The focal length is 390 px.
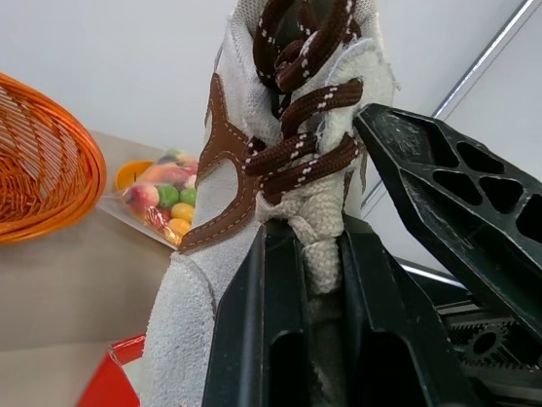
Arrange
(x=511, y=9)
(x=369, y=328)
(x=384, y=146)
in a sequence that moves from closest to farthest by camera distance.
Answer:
1. (x=369, y=328)
2. (x=384, y=146)
3. (x=511, y=9)

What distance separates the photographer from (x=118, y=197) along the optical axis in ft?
1.432

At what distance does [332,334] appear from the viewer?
0.070 meters

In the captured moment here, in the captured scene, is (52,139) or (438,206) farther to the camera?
(52,139)

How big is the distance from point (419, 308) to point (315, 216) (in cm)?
2.6

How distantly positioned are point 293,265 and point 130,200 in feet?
1.311

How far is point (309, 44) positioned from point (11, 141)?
1.257 feet

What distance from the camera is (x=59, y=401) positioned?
0.812ft

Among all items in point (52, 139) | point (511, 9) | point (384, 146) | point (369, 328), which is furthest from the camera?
point (511, 9)

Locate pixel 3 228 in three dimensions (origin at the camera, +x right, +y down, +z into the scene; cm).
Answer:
(-18.9, 1.8, 27.4)

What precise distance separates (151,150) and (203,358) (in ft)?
1.807

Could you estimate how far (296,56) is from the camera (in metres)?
0.084

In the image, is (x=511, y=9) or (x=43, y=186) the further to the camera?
(x=511, y=9)

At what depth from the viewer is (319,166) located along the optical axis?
0.255 ft

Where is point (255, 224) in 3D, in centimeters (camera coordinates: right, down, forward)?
(-0.4, 0.5, 9.9)

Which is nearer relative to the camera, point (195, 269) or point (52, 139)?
point (195, 269)

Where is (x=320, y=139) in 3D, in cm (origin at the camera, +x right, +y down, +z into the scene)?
(1.1, -1.4, 8.2)

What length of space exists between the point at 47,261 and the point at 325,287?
35.0cm

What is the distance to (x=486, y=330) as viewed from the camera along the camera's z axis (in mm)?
98

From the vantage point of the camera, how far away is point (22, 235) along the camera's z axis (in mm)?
285

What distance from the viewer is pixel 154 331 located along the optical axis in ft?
0.338

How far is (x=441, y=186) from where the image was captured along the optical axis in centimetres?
7.7
